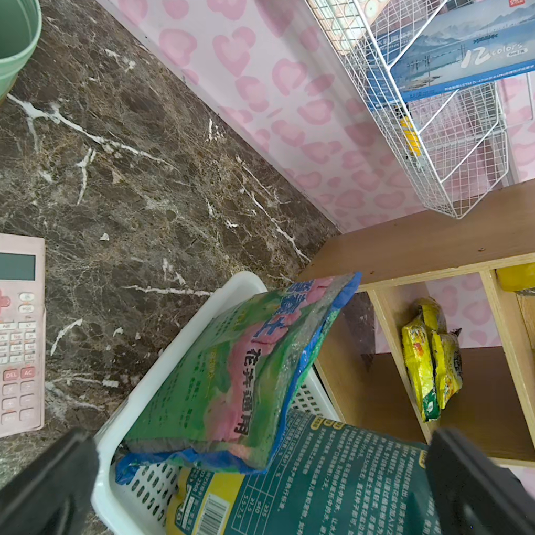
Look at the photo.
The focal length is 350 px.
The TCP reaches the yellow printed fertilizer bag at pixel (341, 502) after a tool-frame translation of 2.2 in right, 6.9 in down and 3.3 in forward.
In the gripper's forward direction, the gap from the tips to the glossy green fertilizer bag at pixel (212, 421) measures 4.1 in.
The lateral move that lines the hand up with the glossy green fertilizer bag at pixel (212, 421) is 1.4 in left.
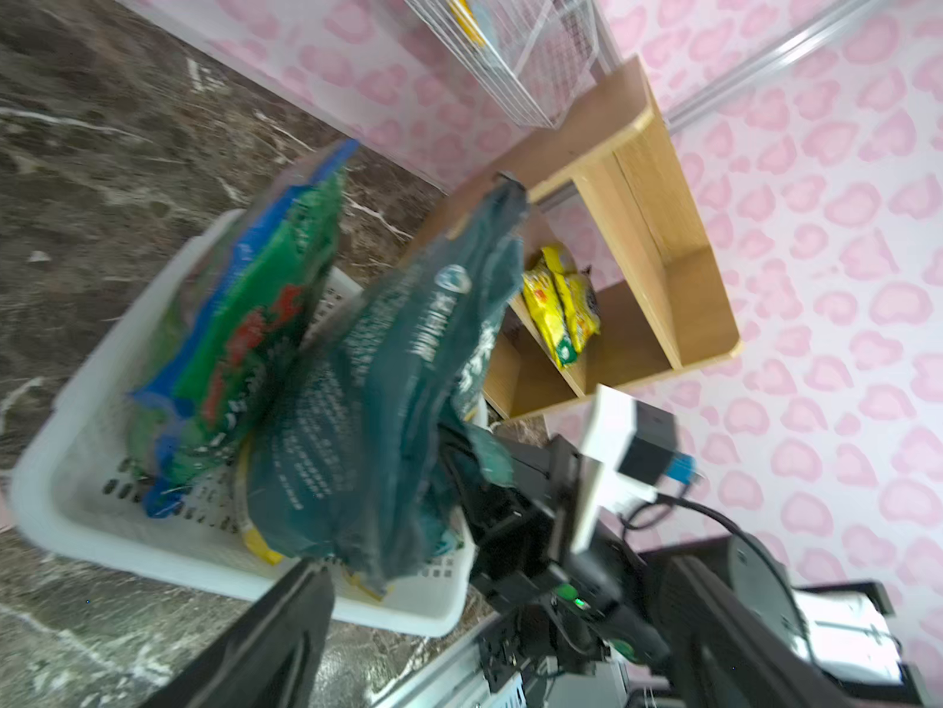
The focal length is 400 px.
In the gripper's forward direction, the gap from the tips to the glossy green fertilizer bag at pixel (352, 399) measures 4.6 in.
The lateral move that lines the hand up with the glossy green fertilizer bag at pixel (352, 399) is 3.1 in left.
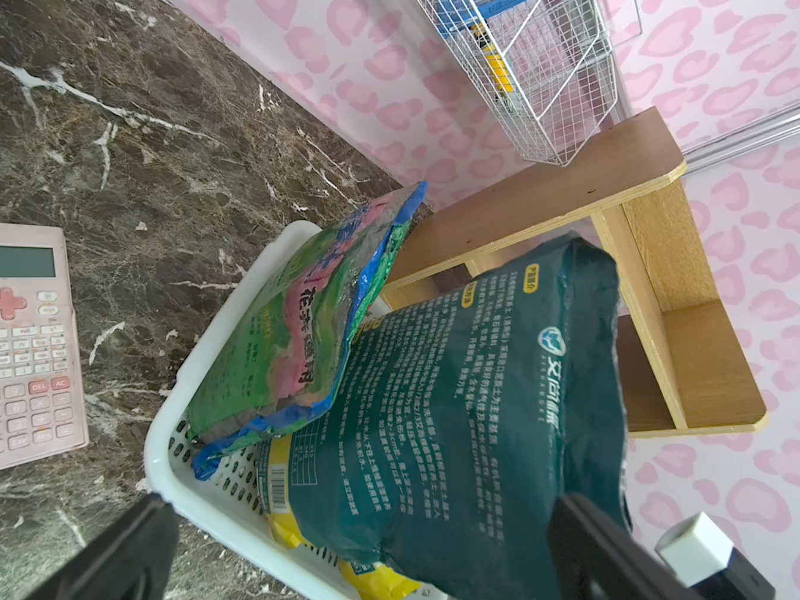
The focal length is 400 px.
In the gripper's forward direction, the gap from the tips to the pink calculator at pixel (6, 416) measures 5.5 in.
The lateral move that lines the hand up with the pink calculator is 9.4 in left.
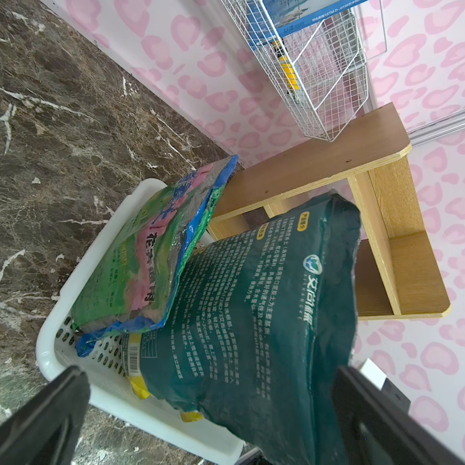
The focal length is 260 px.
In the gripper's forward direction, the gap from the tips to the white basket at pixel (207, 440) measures 5.2 in.
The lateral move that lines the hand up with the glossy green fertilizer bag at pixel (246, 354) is 1.1 in right.
